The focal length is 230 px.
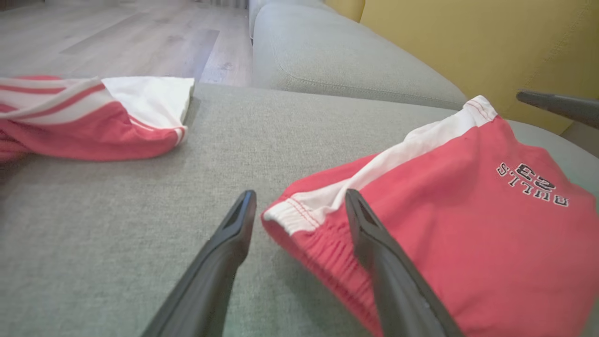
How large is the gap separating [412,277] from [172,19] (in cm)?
255.6

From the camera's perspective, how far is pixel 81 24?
145.6 centimetres

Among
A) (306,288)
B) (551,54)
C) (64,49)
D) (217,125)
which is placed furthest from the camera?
(64,49)

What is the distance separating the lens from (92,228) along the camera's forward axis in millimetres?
116

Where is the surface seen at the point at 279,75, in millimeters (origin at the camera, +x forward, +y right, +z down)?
(504, -45, -229)

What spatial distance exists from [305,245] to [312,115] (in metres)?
0.184

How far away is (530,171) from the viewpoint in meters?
0.212

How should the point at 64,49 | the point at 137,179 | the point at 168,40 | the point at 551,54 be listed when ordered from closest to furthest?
the point at 137,179 → the point at 551,54 → the point at 64,49 → the point at 168,40

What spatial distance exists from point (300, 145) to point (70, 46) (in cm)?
173.1

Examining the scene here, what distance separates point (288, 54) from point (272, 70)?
5.9 centimetres

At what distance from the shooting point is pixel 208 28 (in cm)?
187.5

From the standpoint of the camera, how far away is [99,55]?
44.95 inches

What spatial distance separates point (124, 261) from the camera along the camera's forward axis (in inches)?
4.24

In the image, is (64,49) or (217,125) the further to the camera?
(64,49)

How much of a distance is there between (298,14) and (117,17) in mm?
1717

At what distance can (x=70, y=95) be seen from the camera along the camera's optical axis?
0.409 feet

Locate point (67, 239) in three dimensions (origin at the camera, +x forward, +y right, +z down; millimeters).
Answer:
(109, -117, 31)

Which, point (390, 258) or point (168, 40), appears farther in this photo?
point (168, 40)

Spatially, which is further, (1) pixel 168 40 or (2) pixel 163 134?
(1) pixel 168 40

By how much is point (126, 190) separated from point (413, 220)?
0.173 meters

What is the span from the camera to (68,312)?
9.0cm

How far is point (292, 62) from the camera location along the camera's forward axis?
515mm

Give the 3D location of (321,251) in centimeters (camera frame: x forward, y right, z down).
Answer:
(9.8, 0.9, 3.1)
